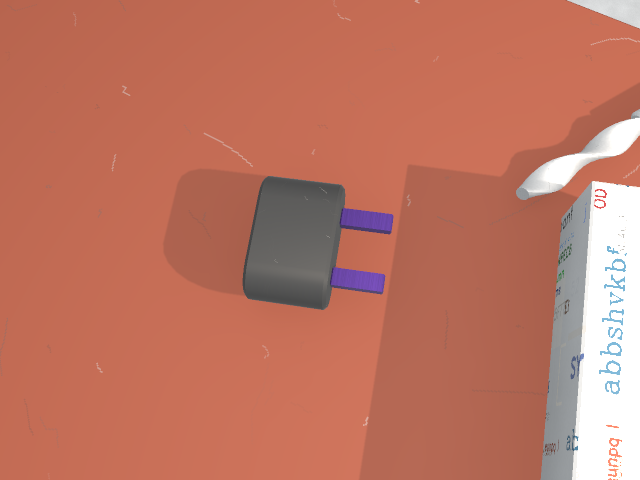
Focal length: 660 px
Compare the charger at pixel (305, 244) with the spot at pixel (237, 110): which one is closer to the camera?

The charger at pixel (305, 244).

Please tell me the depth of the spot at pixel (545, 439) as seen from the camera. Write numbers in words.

Twenty-two centimetres.

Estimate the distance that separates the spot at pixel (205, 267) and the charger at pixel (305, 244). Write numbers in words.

Five centimetres.

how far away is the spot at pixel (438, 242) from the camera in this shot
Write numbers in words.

Twenty-four centimetres.

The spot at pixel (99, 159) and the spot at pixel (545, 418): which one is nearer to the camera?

The spot at pixel (545, 418).

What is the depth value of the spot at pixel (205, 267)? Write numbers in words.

Twenty-five centimetres.

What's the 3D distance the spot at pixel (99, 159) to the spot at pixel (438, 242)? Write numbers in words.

Fourteen centimetres.

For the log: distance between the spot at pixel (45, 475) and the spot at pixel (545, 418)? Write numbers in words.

Seventeen centimetres.

